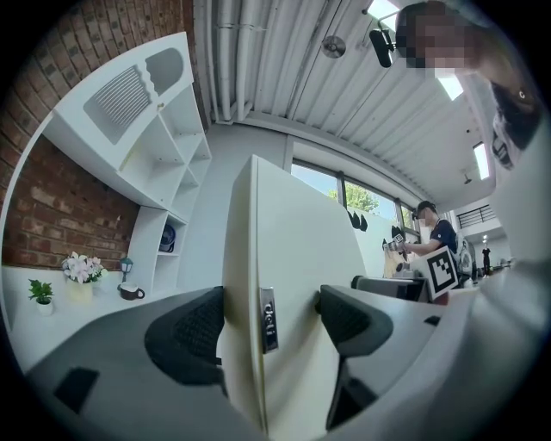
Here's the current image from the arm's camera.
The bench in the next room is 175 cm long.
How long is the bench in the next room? 175 cm
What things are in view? In view are a brick wall, white shelves, potted plants, a dark cup, a white panel between the gripper's fingers, windows, ceiling lights and two people.
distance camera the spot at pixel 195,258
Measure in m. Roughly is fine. 1.0 meters
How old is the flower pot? The photo can't show how old the flower pot is.
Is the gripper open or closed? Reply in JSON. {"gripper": "open"}
